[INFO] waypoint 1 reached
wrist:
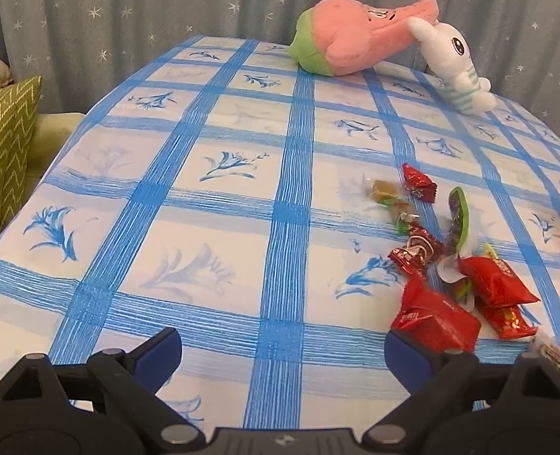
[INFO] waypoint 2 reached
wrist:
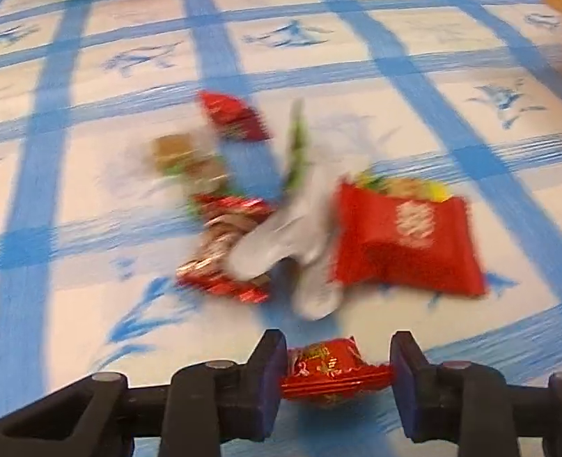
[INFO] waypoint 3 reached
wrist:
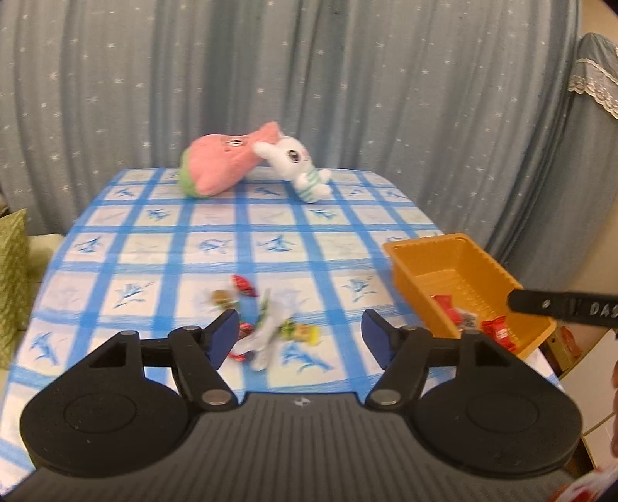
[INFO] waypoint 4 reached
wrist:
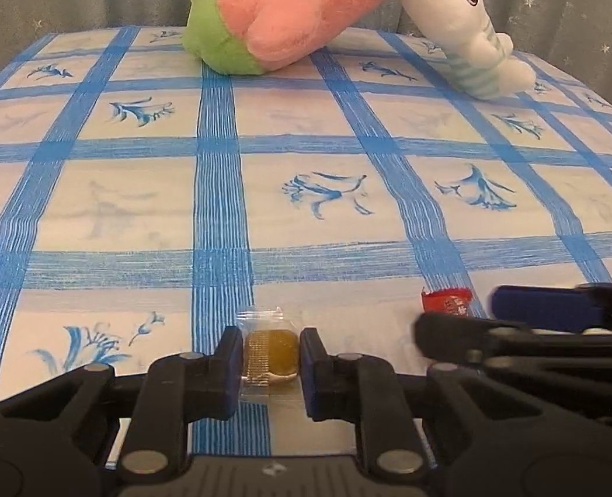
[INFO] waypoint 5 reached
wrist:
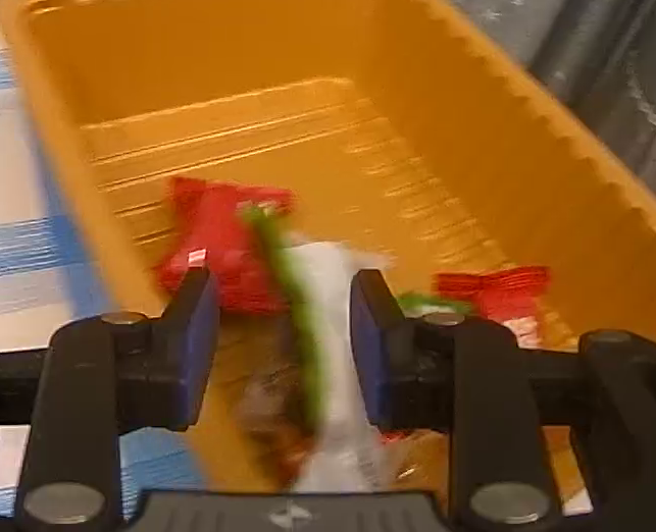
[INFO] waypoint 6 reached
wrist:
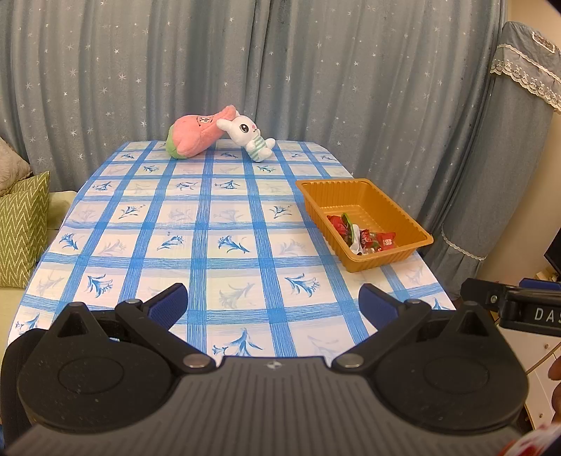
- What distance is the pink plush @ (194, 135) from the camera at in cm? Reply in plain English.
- I'd estimate 71.9 centimeters.
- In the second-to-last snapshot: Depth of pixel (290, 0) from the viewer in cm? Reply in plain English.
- I'd estimate 35.5 centimeters.
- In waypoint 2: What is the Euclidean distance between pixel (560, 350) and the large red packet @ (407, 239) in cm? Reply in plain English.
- Estimated: 7.7 centimeters.
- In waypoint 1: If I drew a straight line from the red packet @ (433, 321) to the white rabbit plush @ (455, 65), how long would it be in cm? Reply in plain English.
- Straight line: 43.5 centimeters.
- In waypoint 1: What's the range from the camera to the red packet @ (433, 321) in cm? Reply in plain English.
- Estimated at 18.3 centimeters.
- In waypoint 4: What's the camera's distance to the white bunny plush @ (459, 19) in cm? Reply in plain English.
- The depth is 32.7 centimeters.
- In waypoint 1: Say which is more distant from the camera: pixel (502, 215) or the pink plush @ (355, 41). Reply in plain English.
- The pink plush @ (355, 41), I'd say.
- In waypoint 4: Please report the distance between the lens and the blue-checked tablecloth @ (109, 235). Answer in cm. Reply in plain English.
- Close to 21.3 centimeters.
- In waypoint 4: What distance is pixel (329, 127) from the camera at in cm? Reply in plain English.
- 31.9 centimeters from the camera.
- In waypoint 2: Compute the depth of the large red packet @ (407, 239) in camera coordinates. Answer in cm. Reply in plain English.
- About 19.1 centimeters from the camera.
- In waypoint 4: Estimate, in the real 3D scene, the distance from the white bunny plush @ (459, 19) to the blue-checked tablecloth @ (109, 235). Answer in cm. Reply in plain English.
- That's roughly 32.7 centimeters.
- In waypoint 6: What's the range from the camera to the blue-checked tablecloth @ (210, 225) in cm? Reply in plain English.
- Close to 53.2 centimeters.
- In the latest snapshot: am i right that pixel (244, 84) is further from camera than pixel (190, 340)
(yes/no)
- Yes.
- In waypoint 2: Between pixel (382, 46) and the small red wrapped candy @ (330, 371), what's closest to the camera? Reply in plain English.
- It looks like the small red wrapped candy @ (330, 371) is nearer.
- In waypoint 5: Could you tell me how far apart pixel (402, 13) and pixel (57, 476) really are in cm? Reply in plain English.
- Close to 33.8 centimeters.
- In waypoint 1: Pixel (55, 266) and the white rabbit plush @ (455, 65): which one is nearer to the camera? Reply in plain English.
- It's pixel (55, 266).
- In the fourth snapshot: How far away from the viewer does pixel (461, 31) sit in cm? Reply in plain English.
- It's roughly 33.8 centimeters from the lens.
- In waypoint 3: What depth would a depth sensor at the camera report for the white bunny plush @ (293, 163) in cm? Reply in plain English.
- 57.0 centimeters.
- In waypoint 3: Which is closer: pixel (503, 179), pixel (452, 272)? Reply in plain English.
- Should be pixel (452, 272).
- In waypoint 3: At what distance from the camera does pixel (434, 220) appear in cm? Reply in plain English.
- Somewhere near 120.3 centimeters.
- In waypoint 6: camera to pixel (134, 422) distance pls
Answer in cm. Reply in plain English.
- Approximately 3.5 centimeters.
